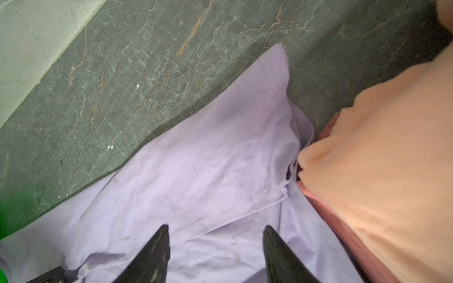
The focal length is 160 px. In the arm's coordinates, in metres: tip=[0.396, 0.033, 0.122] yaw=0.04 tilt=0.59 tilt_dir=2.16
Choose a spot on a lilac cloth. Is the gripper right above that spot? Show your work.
Lilac cloth: at (208, 171)
Going straight down, the gripper lands at: (243, 188)
Offset right in the picture ≈ -0.045 m
Offset up in the picture ≈ 0.018 m
Picture right, in the arm's axes = (cos(yaw), sin(yaw)) = (cos(0.04), sin(0.04)) = (0.999, 0.040)
Picture up, in the arm's axes = (-sin(yaw), cos(yaw)) = (-0.040, 0.999)
Move = offset right × picture right + offset up × picture up = -0.045 × (0.999, 0.040) + 0.018 × (-0.040, 0.999) = (-0.046, 0.016) m
Target = tip + move = (0.396, 0.033) + (-0.046, 0.016) = (0.350, 0.049) m
Length of the move = √((-0.046)² + 0.016²) = 0.049 m
Lined up (within 0.02 m)? 0.049 ≥ 0.02, so no
